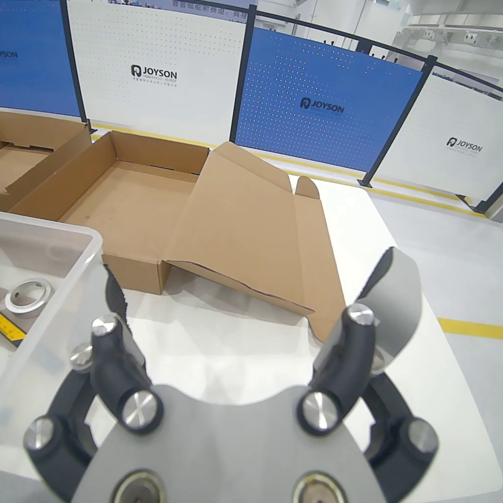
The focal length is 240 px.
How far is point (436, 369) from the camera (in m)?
0.30
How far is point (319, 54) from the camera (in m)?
1.80
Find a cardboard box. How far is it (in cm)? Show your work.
Position in the image: (234, 225)
Opposite edges: (46, 180), (333, 256)
Span in the image = sqrt((333 - 46)^2 + (256 - 180)^2) = 297 px
Physical span ≈ 48.0 cm
Depth = focal length * physical span / span in the image = 240 * 48.0 / 297 = 38.8 cm
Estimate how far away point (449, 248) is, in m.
1.84
